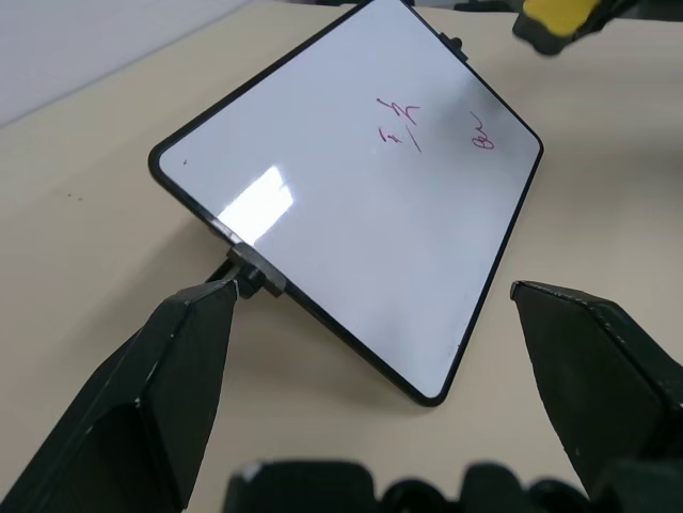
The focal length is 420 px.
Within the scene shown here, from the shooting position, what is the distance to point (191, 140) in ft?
0.654

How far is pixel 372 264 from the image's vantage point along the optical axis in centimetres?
22.6

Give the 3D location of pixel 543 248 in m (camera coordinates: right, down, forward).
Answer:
(0.137, -0.007, 0.284)

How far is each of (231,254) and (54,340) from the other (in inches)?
6.37

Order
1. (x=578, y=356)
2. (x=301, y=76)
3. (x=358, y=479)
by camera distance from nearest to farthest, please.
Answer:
(x=358, y=479) < (x=578, y=356) < (x=301, y=76)

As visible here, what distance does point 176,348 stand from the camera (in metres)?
0.066

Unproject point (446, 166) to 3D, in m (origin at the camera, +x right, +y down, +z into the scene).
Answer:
(0.072, -0.063, 0.285)

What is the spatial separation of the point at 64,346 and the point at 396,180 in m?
0.232

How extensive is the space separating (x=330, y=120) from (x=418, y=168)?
0.215ft

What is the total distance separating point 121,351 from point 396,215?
19.8cm

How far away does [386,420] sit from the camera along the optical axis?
212 mm

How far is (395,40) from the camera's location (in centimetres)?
31.0

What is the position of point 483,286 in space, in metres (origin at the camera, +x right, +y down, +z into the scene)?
(0.088, 0.017, 0.259)

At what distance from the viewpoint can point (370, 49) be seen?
29.1 centimetres

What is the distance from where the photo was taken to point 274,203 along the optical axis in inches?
8.26

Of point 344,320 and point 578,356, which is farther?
point 344,320

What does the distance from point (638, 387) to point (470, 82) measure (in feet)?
1.066

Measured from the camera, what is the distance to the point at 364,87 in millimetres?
274

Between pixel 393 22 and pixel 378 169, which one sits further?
pixel 393 22

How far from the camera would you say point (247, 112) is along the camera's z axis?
0.221 m

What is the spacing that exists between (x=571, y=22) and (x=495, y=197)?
116 millimetres

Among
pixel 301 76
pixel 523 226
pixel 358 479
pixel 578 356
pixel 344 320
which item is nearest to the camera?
pixel 358 479
